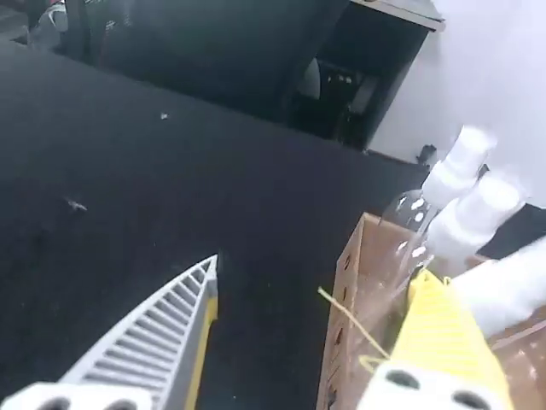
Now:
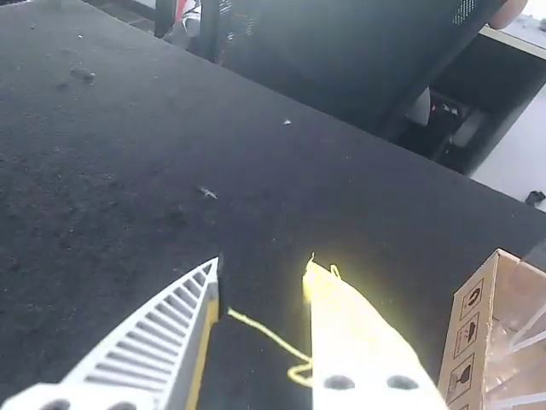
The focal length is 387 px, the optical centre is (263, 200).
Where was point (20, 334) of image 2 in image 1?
out of view
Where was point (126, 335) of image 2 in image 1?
on the gripper
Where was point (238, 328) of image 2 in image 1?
hidden
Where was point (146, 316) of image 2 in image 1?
on the gripper
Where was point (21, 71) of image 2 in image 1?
out of view
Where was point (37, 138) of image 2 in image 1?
out of view
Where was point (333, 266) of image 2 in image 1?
hidden
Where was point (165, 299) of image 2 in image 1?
on the gripper
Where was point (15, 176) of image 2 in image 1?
out of view
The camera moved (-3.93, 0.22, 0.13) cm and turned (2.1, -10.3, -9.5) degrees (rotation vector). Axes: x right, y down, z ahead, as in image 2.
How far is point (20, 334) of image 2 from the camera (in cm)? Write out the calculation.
In image 1: out of view, so can't triangulate
Estimated depth ≈ 18.9 cm
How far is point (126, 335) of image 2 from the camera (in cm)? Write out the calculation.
In image 1: it moves with the camera, so can't triangulate
Estimated depth ≈ 9.1 cm
